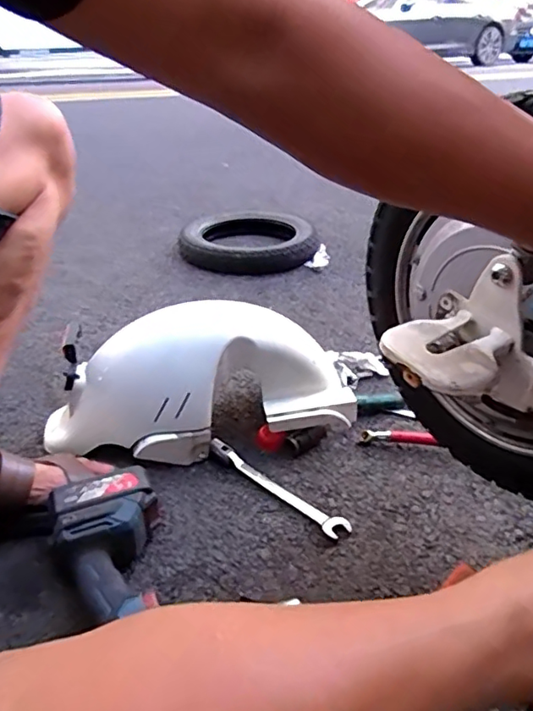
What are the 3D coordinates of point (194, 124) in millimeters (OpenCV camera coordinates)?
(-251, -803, 1940)

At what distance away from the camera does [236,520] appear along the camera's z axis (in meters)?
0.678

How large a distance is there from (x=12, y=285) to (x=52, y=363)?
0.414 m

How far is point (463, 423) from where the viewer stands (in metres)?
0.593

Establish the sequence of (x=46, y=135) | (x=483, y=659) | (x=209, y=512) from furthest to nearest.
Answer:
(x=209, y=512), (x=46, y=135), (x=483, y=659)

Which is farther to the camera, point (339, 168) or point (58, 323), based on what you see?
point (58, 323)

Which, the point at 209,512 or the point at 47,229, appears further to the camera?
the point at 209,512

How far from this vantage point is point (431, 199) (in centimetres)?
32.6

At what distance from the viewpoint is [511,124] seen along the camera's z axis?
0.968 ft

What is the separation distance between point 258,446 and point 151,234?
101.4 centimetres

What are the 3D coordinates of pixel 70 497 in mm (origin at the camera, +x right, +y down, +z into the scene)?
(-213, 154, 607)

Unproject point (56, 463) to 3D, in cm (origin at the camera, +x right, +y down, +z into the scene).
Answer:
(-25.5, 13.1, 67.7)

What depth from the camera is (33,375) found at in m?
0.949

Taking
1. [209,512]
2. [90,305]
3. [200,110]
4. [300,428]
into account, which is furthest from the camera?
[200,110]

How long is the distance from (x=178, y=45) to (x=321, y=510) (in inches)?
21.33

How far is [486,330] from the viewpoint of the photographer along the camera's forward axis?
0.450 m

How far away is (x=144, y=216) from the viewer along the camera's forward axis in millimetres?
1671

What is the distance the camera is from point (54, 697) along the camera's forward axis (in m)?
0.213

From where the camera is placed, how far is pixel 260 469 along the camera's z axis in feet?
2.467

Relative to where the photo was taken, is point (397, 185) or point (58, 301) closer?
point (397, 185)

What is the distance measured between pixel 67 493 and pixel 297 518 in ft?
0.876

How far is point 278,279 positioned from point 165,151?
0.853 meters

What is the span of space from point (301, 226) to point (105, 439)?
2.941 ft
